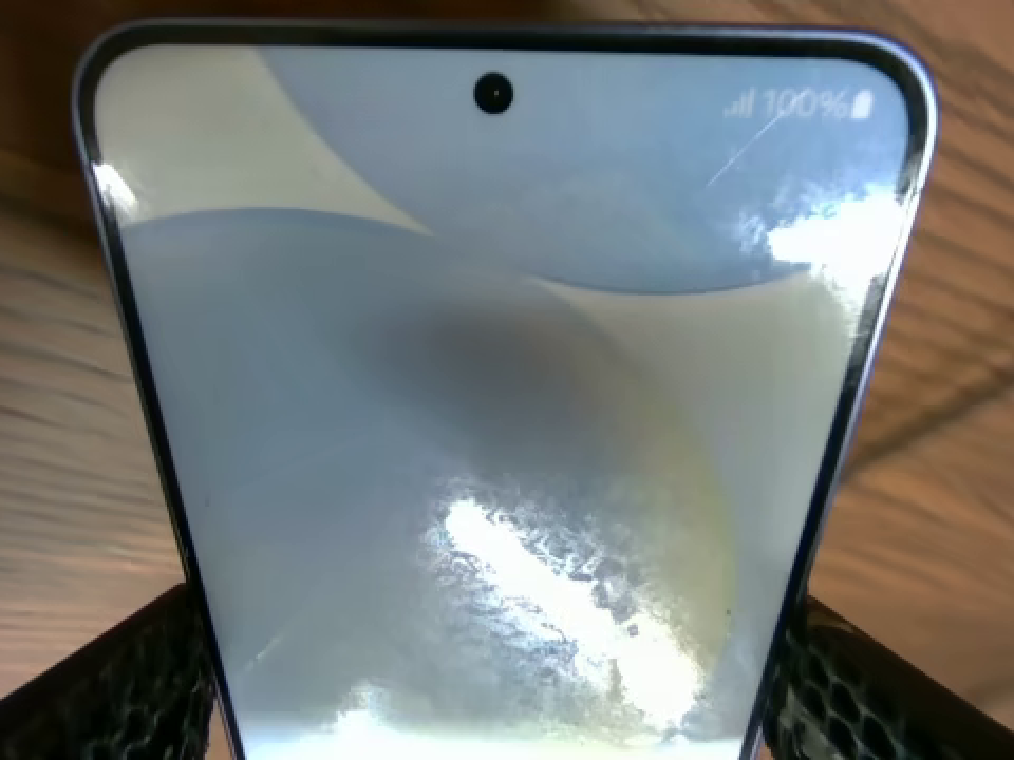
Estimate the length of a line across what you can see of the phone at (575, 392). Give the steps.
Real span ≈ 7.6 cm
Edge pixels: (139, 388), (860, 395)
Apparent span = √((860 - 139)² + (395 - 388)²) = 721 px
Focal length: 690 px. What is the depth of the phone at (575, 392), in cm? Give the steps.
Depth = focal length × real span / apparent span = 690 × 7.6 / 721 = 7.3 cm
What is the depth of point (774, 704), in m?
0.091
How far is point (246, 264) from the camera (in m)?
0.066
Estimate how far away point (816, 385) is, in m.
0.072
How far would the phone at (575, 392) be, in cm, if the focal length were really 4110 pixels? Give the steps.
Depth = focal length × real span / apparent span = 4110 × 7.6 / 721 = 43.3 cm
